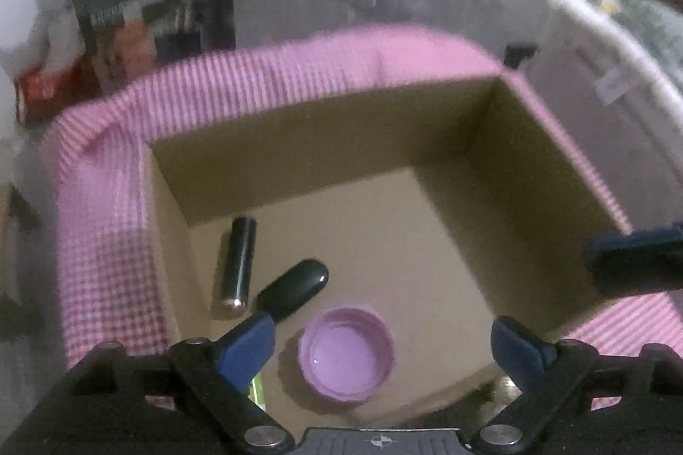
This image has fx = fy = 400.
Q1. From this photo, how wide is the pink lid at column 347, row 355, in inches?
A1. 2.8

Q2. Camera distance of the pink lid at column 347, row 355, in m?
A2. 0.284

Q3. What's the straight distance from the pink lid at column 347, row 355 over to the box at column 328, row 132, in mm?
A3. 179

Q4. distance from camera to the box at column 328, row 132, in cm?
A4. 32.1

